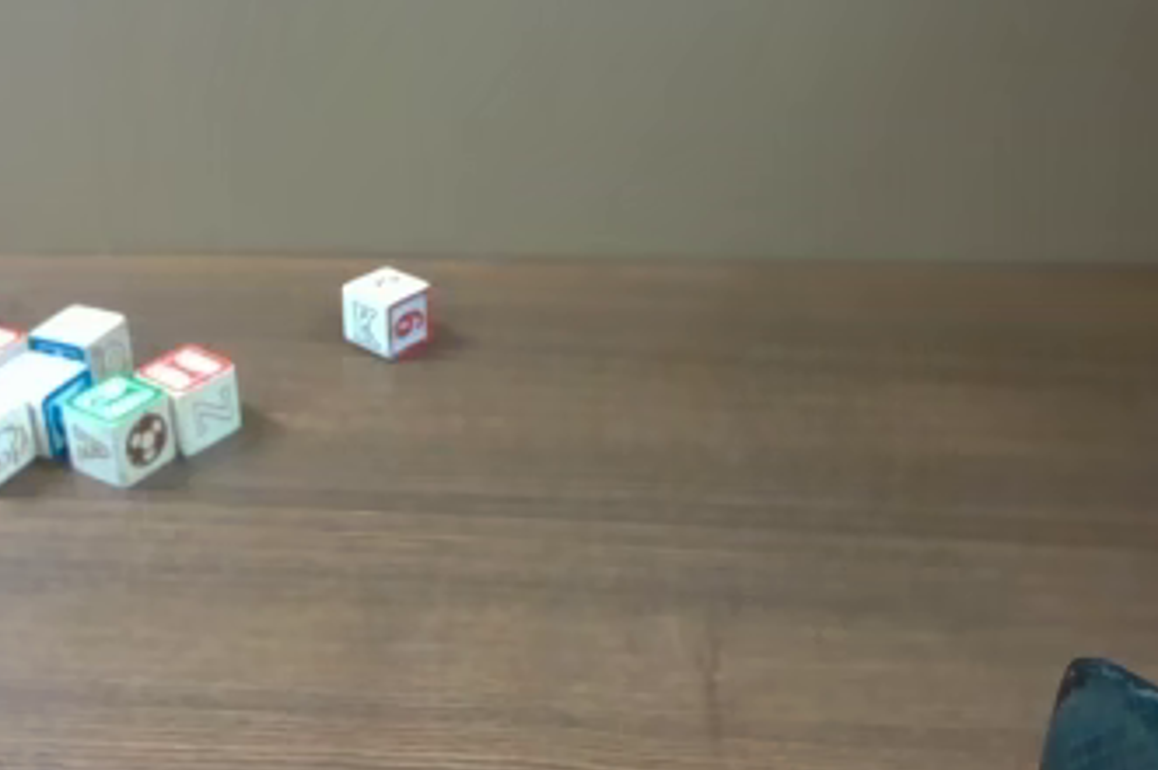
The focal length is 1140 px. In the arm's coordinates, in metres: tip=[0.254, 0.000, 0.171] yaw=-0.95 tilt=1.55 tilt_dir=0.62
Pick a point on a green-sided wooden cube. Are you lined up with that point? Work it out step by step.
Green-sided wooden cube: at (117, 411)
Spot straight below the gripper: below the image
Error right in the image ≈ -0.147 m
Error up in the image ≈ 0.298 m
Image right, in the arm's axes = (cos(yaw), sin(yaw)) = (cos(-0.95), sin(-0.95)) = (0.582, -0.813)
Image up, in the arm's axes = (-sin(yaw), cos(yaw)) = (0.813, 0.582)
Move = error right × image right + error up × image up = -0.147 × (0.582, -0.813) + 0.298 × (0.813, 0.582) = (0.157, 0.293) m
Target = tip + move = (0.254, 0.000) + (0.157, 0.293) = (0.411, 0.293) m
Length of the move = √(0.157² + 0.293²) = 0.332 m
Lined up (within 0.02 m)? 0.332 ≥ 0.02, so no
